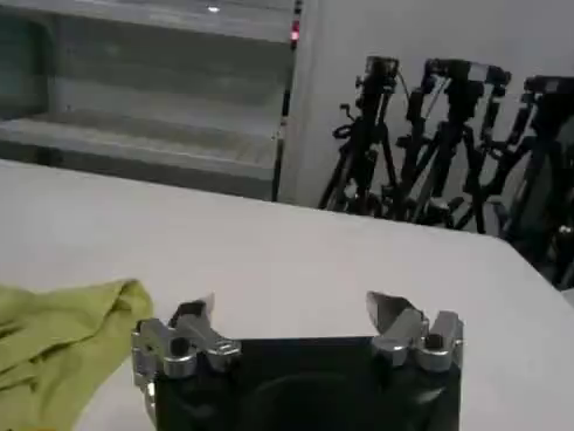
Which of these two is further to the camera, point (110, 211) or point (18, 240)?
point (110, 211)

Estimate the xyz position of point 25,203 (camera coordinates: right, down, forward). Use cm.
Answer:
(-36.4, -1.7, 53.1)

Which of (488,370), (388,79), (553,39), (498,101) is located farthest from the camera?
(553,39)

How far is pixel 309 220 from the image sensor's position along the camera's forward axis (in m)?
0.604

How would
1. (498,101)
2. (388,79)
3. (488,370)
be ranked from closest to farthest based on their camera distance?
(488,370) → (388,79) → (498,101)

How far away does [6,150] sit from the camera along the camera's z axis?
1.292 m

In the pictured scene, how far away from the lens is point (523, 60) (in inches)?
57.12

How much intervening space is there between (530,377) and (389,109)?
129.6 centimetres

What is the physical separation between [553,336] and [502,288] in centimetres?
8.9

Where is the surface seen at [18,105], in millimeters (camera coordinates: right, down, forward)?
(-914, -370, 1305)

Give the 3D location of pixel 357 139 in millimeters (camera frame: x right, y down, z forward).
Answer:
(206, -221, 1149)

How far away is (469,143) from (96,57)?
1310mm

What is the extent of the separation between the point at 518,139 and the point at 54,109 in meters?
1.663

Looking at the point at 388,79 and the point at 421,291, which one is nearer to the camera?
the point at 421,291

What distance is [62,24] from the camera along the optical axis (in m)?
1.358

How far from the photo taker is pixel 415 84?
1476mm

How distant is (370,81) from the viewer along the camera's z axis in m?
1.111

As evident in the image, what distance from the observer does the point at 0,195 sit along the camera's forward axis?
1.790 ft

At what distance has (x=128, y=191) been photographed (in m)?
0.623

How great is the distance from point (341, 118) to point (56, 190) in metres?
1.120

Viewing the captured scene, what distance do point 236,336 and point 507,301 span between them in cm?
32.5

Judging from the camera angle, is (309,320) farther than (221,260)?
No

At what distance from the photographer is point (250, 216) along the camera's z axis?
1.947ft
